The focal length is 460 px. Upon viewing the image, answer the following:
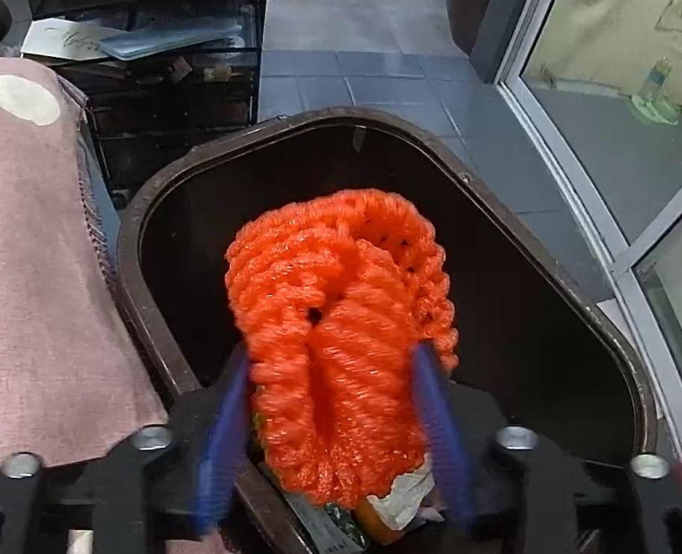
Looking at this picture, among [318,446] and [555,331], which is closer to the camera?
[318,446]

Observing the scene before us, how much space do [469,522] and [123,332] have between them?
18.6 cm

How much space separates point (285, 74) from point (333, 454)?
1458 millimetres

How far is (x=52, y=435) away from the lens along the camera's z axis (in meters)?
0.13

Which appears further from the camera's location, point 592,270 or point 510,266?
point 592,270

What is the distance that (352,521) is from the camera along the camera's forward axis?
1.243ft

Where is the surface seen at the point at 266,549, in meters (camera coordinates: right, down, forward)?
(-0.029, 0.111, 0.160)

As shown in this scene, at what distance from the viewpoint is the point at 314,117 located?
0.931 ft

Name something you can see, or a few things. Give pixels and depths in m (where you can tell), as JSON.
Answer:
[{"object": "dark brown trash bin", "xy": [605, 332], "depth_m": 0.231}, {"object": "orange foam net sleeve", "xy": [335, 325]}]

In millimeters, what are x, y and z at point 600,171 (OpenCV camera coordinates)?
(802, -311, 1232)

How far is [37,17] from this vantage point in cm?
42.3

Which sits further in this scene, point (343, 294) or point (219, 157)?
point (219, 157)

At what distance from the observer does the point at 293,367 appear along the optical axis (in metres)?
0.11

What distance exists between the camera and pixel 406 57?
1.54 m

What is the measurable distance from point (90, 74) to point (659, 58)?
1.99 m

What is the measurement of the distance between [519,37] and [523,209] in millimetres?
626

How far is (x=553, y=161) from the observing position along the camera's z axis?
129.3cm

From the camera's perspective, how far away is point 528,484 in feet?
0.22
